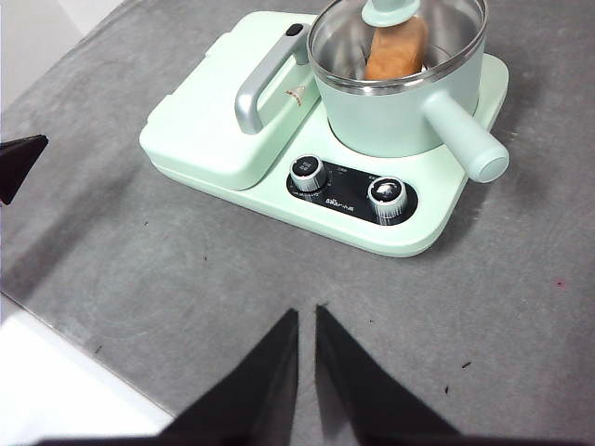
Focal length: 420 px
Seen from the camera, the steamer at <399, 106> lies at a depth of 35.1 centimetres.
The picture puts the orange-brown potato at <395, 50> at a depth of 37.1 centimetres.
Pixel <318, 46> has a depth from the camera of 39.4 centimetres.
As the crow flies, pixel <322, 117> to the orange-brown potato at <395, 50> is 11.7 centimetres.
Measured from the camera, the closer of pixel <540, 257> and pixel <562, 127> is pixel <540, 257>.
Pixel <352, 118> appears at a camera distance of 38.3 centimetres.
